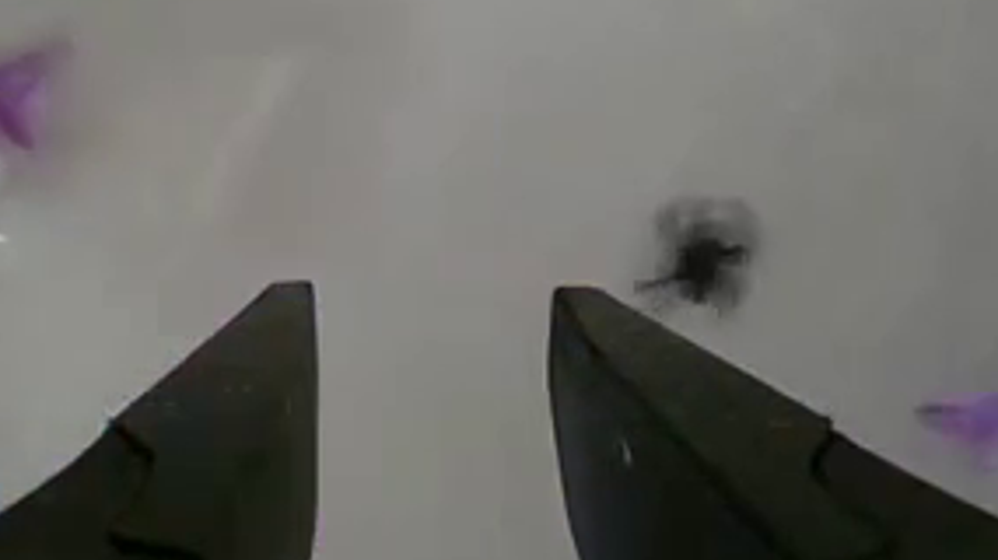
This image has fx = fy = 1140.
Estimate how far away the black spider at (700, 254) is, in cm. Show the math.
True size ≈ 2.5 cm
Endpoints: (689, 300), (715, 201)
Apparent size = √((715 − 689)² + (300 − 201)²) = 102 px
Depth = focal length × true size / apparent size = 1140 × 2.5 / 102 = 27.9 cm
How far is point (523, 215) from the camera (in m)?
0.265
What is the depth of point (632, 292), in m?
0.276
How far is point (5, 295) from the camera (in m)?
0.244
